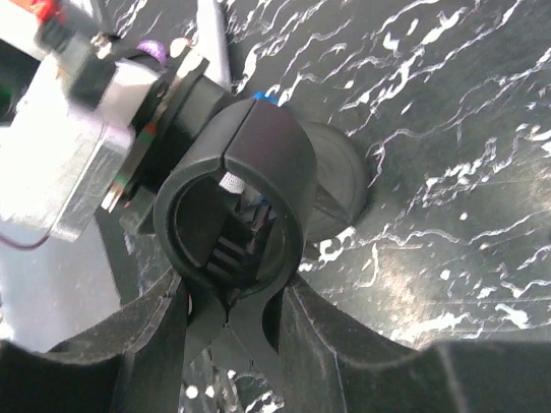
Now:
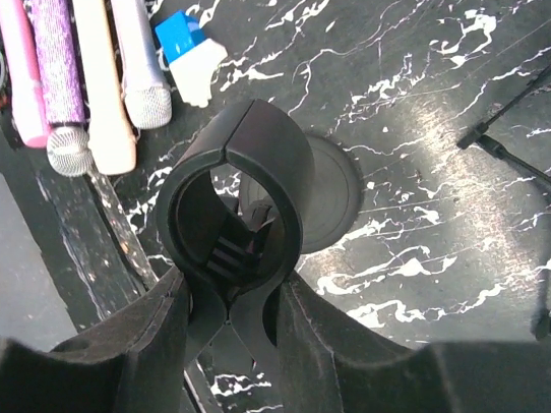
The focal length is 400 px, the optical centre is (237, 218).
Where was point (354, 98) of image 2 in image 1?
[429, 181]
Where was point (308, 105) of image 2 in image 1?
[380, 185]
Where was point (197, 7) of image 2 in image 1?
[277, 87]
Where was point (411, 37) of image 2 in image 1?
[494, 121]
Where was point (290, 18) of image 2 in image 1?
[365, 100]
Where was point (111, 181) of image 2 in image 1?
hidden
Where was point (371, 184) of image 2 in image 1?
[445, 274]
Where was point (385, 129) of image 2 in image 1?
[463, 217]
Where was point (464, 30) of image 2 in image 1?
out of view
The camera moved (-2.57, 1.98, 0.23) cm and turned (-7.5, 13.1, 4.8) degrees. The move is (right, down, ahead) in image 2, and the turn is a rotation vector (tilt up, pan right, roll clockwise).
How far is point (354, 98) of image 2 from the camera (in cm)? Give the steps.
Same point in image 1: (429, 181)
Lens distortion: small
Without the rotation = (429, 181) rotated by (7.5, -13.1, -4.8) degrees = (323, 121)
Disparity in x = 323 − 354 = -31 px
Pixels from centre = 323 − 237 = 86 px
Depth = (focal length × move right − pixels from centre × move ahead) / disparity = (400 × (-2.57) − 86 × 0.23) / (-31) = (-1028 − 19.78) / (-31) = -1047.78 / (-31) = 33.8 cm
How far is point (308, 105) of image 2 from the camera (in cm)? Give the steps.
Same point in image 1: (380, 185)
Lens distortion: small
Without the rotation = (380, 185) rotated by (7.5, -13.1, -4.8) degrees = (280, 127)
Disparity in x = 280 − 308 = -28 px
Pixels from centre = 280 − 237 = 43 px
Depth = (focal length × move right − pixels from centre × move ahead) / disparity = (400 × (-2.57) − 43 × 0.23) / (-28) = (-1028 − 9.89) / (-28) = -1037.89 / (-28) = 37.1 cm
